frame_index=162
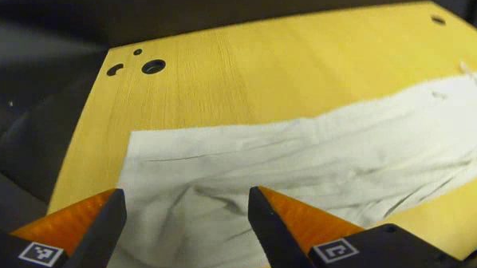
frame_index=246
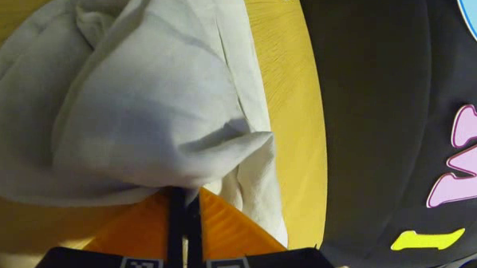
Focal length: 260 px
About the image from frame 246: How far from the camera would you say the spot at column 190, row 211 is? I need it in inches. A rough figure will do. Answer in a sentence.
From where the picture was taken, the spot at column 190, row 211 is about 5 inches away.
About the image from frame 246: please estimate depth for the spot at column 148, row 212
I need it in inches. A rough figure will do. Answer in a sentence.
The spot at column 148, row 212 lies at roughly 4 inches from the camera.
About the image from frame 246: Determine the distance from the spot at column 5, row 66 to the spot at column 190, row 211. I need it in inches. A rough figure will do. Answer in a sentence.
Measured in 3D, the distance from the spot at column 5, row 66 to the spot at column 190, row 211 is 4 inches.
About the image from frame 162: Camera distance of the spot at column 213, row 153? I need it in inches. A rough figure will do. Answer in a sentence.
The camera is separated from the spot at column 213, row 153 by 13 inches.
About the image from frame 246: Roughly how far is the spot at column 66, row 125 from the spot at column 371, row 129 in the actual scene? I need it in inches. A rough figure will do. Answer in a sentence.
The direct distance between the spot at column 66, row 125 and the spot at column 371, row 129 works out to 23 inches.
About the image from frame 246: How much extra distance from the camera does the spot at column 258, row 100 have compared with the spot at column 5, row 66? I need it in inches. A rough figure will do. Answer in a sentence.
The extra depth of the spot at column 258, row 100 over the spot at column 5, row 66 is 7 inches.
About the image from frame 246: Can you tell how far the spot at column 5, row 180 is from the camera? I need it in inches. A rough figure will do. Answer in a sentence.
The scene depth at the spot at column 5, row 180 is 3 inches.
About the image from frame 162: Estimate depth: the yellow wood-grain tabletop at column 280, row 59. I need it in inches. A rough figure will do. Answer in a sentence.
The yellow wood-grain tabletop at column 280, row 59 is at a depth of 19 inches.
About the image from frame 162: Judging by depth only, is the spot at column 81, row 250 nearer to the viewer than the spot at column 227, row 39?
Yes
